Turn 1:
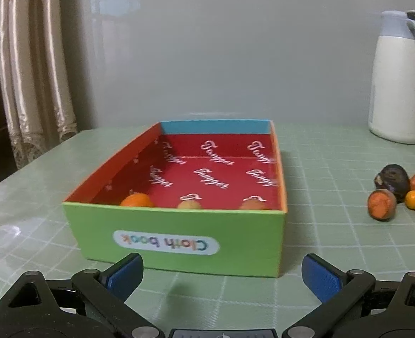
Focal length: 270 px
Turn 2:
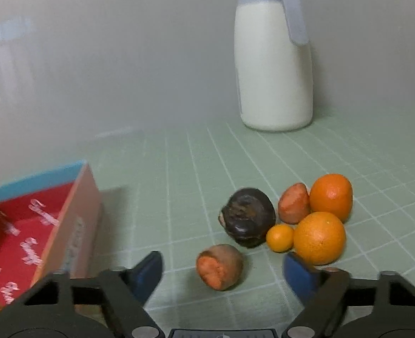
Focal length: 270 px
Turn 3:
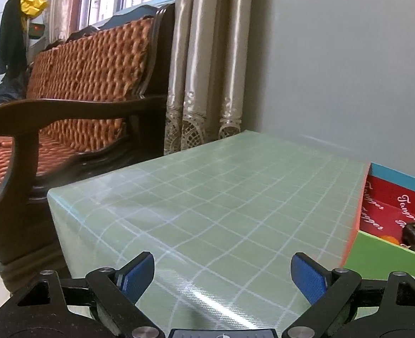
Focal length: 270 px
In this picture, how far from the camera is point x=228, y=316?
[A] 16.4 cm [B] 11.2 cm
[A] 16.4 cm
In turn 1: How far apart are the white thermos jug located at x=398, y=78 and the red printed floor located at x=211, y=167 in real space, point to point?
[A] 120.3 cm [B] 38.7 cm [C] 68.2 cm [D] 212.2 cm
[B] 38.7 cm
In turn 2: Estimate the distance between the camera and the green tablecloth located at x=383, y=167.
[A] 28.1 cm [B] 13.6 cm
[A] 28.1 cm
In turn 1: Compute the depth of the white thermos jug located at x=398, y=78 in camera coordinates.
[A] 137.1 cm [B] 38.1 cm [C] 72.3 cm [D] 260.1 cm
[B] 38.1 cm
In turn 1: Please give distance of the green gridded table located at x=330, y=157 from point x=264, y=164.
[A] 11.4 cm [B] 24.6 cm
[A] 11.4 cm
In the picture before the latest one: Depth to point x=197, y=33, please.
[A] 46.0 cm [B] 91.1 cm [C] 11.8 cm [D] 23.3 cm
[A] 46.0 cm
